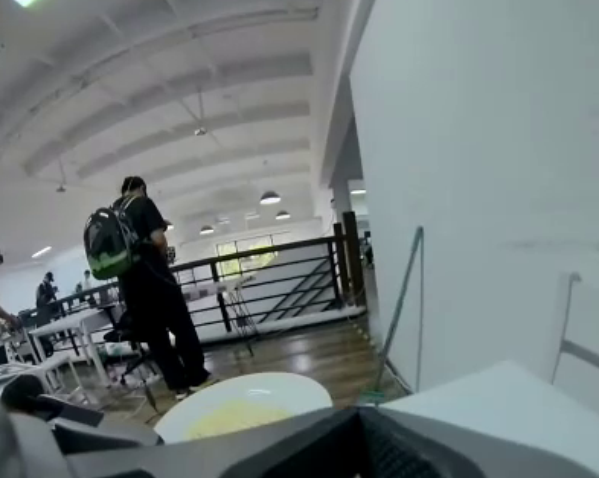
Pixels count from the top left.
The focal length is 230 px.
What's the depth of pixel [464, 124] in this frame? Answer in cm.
48.5 cm
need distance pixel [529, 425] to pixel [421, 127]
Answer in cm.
85.5 cm
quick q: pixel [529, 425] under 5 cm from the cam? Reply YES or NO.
NO
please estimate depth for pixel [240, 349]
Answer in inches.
90.7 in
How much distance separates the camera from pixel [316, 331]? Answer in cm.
239.4 cm
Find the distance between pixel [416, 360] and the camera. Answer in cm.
87.3 cm
